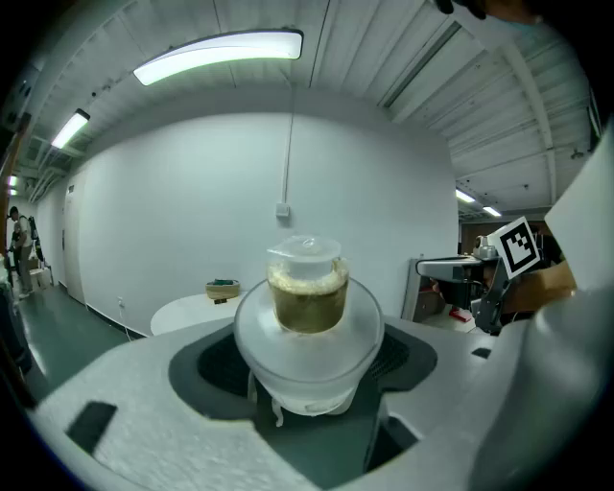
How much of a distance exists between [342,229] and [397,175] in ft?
2.55

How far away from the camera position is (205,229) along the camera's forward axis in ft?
3.05

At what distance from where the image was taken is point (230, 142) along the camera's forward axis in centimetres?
92.5

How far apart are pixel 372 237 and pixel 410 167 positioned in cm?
86.4

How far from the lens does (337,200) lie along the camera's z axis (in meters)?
1.06

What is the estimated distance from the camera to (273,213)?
999 mm

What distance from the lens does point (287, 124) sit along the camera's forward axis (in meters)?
0.98

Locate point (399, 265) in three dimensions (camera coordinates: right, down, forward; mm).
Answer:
(817, 184, 1163)

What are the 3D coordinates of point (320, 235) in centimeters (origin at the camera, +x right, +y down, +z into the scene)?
(9.4, -6.8, 105.3)

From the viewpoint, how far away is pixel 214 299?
79.0cm

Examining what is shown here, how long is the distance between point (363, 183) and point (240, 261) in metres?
1.12

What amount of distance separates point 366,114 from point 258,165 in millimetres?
1183

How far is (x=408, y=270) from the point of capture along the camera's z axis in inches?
46.51

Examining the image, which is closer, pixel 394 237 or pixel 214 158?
pixel 214 158

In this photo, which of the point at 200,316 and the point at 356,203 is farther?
the point at 356,203

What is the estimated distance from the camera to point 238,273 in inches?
38.45

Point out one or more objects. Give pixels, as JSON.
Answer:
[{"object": "small bottle", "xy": [308, 293]}]

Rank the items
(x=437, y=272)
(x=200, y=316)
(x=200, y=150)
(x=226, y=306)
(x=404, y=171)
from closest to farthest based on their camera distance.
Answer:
(x=437, y=272) → (x=200, y=316) → (x=226, y=306) → (x=200, y=150) → (x=404, y=171)
